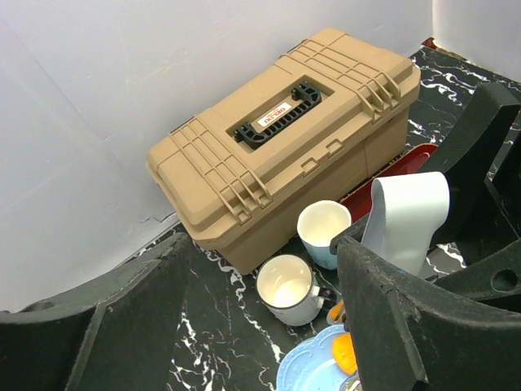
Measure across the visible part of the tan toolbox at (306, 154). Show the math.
Real size ≈ 26.3 cm
Opposite edges: (249, 80), (339, 196)
Size in pixels = √((339 - 249)² + (196 - 80)²) = 147 px
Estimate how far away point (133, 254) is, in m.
0.786
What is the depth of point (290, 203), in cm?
57.7
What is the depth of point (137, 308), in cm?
9.1
